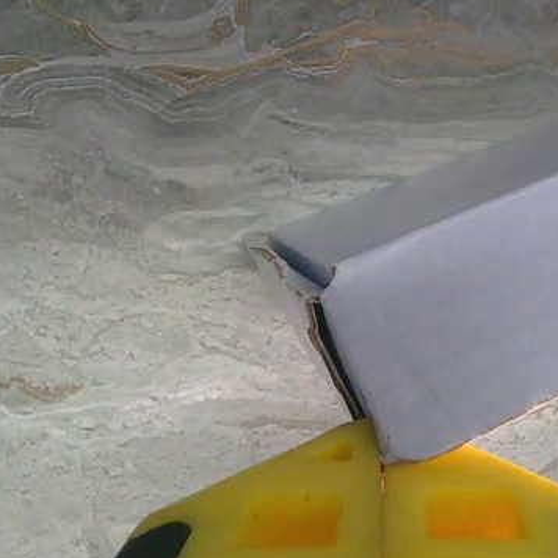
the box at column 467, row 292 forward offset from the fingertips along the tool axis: 0.4 inches
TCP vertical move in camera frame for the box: up
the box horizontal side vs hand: right
